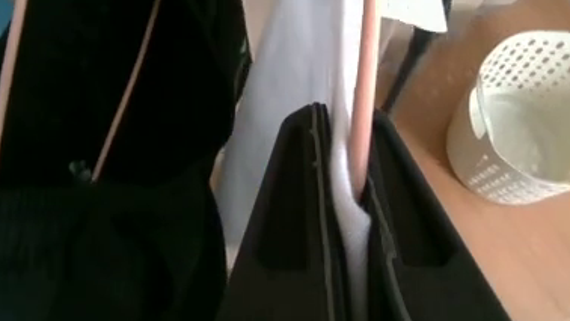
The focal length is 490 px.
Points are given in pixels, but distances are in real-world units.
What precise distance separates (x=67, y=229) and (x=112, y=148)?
97 mm

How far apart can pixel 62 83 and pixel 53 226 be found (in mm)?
85

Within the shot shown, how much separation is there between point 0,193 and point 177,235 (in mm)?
144

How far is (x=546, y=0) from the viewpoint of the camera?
1.49 m

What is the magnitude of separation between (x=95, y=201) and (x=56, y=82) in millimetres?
74

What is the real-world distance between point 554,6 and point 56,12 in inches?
63.63

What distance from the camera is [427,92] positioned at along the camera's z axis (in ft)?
4.63

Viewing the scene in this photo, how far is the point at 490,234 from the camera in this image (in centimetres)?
127.9

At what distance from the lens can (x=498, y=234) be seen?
1.28 meters

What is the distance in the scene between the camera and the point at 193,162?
320 millimetres

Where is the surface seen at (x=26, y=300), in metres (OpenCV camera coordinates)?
(-0.125, 0.068, 0.241)

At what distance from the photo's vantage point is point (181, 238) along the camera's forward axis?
346 millimetres

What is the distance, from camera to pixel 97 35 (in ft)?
0.94

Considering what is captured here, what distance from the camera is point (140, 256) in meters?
0.31

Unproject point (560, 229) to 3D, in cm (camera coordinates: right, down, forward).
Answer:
(73.1, 18.4, 127.7)

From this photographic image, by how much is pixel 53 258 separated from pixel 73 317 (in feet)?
0.15

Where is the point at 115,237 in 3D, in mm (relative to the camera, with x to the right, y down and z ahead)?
(-95, 43, 280)

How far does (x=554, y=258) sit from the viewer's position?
125.5 centimetres
